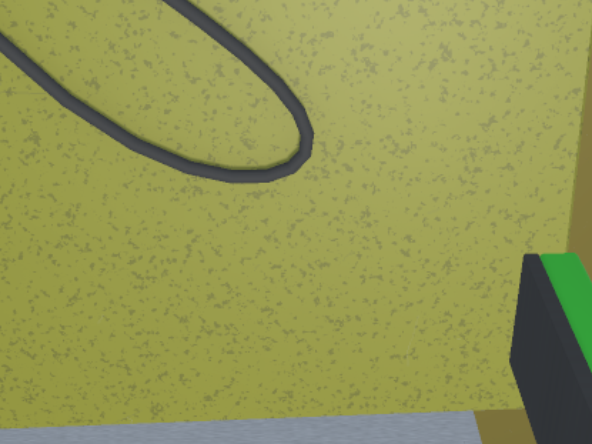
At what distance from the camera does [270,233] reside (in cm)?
47.5

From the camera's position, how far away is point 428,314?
503 mm

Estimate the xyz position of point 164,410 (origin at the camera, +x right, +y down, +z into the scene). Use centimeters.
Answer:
(-7.7, 11.0, 53.5)

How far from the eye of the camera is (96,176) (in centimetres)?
45.6

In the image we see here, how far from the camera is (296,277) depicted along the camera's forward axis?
489mm

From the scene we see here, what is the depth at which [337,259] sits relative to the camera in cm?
48.4

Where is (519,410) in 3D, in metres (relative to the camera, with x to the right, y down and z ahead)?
(0.419, 0.351, 1.721)

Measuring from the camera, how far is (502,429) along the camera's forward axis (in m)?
1.744

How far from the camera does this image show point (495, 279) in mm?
492

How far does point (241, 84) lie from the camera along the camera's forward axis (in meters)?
0.432

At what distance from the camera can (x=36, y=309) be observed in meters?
0.497
